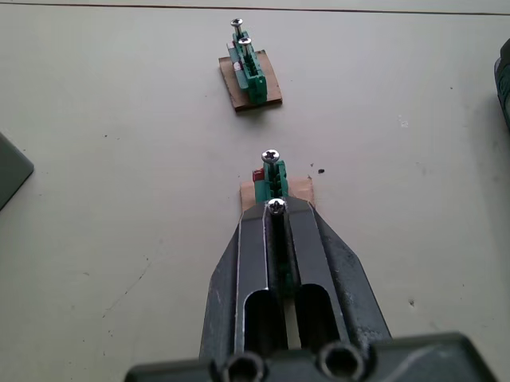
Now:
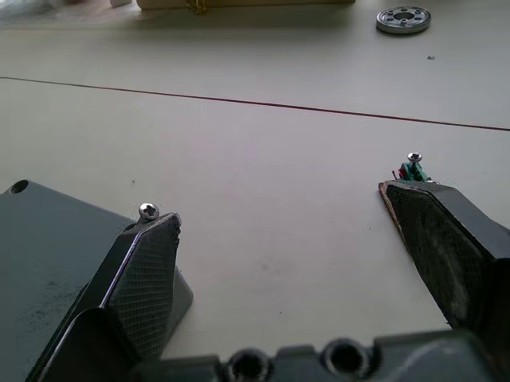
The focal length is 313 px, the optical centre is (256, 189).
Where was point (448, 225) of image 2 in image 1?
on the gripper
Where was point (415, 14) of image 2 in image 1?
out of view
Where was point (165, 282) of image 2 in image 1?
on the gripper
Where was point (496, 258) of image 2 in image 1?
on the gripper
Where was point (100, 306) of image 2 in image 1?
on the gripper
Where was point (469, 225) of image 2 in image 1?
on the gripper
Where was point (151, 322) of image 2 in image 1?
on the gripper
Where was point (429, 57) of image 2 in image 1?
out of view
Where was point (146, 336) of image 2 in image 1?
on the gripper
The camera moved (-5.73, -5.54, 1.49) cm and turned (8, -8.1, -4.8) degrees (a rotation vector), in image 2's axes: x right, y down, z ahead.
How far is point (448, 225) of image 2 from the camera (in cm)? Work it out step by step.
Match in image 1: it moves with the camera, so can't triangulate
Depth ≈ 6.8 cm
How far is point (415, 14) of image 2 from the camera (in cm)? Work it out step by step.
Match in image 1: out of view, so can't triangulate
Depth ≈ 26.8 cm
